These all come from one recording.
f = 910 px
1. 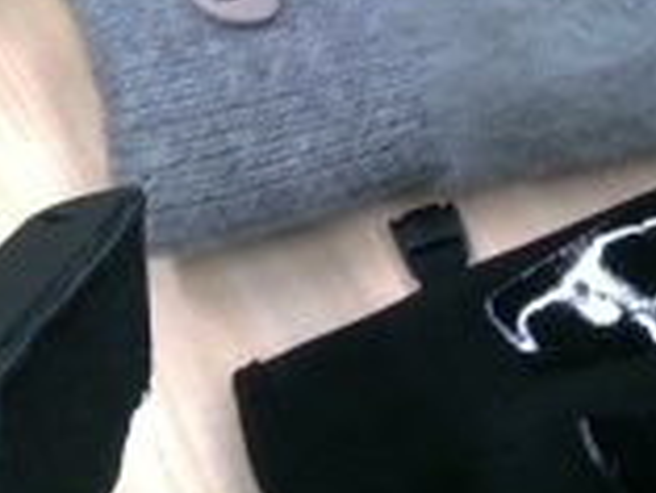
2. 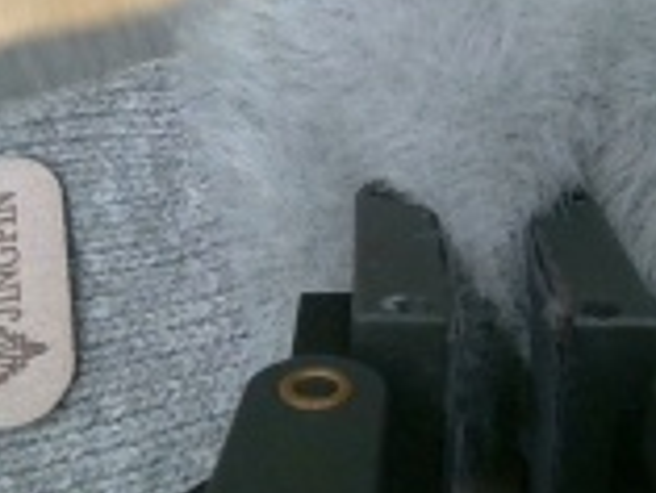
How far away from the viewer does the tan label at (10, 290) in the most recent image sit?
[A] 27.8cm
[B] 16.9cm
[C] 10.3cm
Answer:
[C] 10.3cm
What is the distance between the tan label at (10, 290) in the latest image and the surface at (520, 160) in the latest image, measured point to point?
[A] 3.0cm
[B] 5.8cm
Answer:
[B] 5.8cm
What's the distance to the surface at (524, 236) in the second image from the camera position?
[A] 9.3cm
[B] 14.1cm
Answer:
[A] 9.3cm
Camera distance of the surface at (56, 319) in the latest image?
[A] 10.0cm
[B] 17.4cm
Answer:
[A] 10.0cm
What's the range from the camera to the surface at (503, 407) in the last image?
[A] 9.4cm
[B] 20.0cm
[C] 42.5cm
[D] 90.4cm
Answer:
[A] 9.4cm
